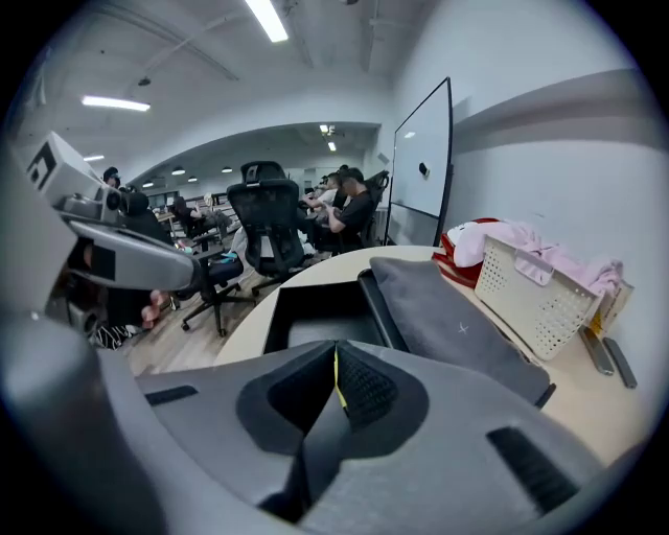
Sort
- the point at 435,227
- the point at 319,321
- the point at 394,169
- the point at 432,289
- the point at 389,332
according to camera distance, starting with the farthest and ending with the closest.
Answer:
the point at 394,169 > the point at 435,227 > the point at 319,321 > the point at 432,289 > the point at 389,332

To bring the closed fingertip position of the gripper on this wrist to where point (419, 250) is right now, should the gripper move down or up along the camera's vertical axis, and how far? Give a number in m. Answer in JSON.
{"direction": "up", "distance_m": 0.102}

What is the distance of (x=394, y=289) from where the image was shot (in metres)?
0.178

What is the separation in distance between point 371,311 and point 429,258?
0.415 m

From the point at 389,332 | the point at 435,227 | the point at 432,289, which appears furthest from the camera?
the point at 435,227

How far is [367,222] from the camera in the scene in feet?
4.354

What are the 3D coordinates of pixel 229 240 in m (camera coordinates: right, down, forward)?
(-2.319, -0.488, 3.032)

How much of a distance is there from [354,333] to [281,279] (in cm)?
128.0

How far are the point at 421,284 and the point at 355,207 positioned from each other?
114.2 cm

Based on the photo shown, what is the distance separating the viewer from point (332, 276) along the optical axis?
0.385m

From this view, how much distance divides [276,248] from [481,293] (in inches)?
44.18

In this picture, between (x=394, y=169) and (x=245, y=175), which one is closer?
(x=245, y=175)

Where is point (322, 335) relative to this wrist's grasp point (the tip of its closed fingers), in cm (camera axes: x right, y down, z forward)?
(-1.3, 5.3, 11.0)

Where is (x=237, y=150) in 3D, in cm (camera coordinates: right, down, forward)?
(-288.7, -331.1, 360.3)

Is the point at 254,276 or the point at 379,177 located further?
the point at 254,276

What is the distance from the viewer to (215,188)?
14.031 ft

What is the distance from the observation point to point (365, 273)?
236 millimetres

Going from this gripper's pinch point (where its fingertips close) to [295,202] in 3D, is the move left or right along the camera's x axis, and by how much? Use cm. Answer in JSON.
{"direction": "left", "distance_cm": 25.0}

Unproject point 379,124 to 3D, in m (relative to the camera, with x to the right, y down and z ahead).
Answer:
(0.744, -2.338, 2.094)

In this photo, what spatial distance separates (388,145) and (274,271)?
8.376 ft

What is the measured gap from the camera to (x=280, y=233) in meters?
1.099

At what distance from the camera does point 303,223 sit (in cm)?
126.4

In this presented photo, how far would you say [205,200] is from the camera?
2756mm

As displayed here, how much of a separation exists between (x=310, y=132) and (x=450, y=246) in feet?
15.313

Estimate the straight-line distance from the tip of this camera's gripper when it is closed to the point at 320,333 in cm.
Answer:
12.6

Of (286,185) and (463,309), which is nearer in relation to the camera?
(463,309)

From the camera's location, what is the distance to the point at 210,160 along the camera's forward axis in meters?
3.653
